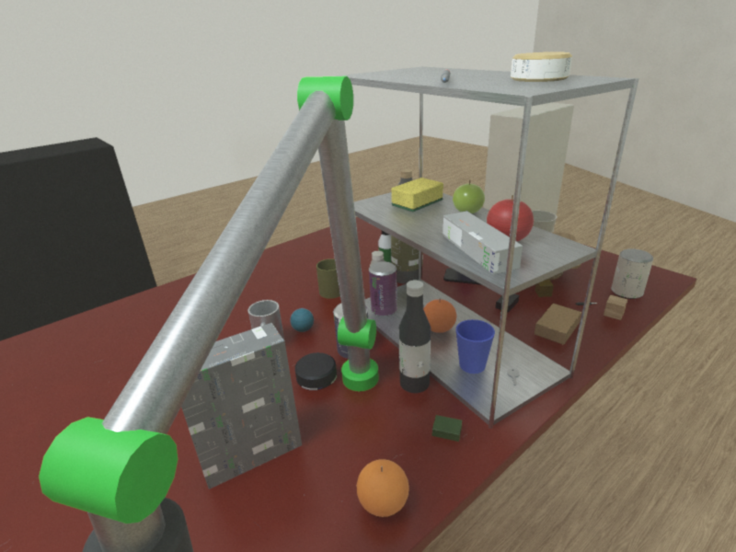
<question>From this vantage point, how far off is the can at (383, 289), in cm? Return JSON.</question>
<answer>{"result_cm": 107.5}</answer>
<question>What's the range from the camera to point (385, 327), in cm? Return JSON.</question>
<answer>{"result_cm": 107.7}</answer>
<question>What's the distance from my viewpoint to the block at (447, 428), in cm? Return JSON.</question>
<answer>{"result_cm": 79.1}</answer>
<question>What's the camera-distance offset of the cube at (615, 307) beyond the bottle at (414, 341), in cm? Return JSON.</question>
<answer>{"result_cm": 23.7}</answer>
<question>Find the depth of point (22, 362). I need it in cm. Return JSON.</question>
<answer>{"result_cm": 104.4}</answer>
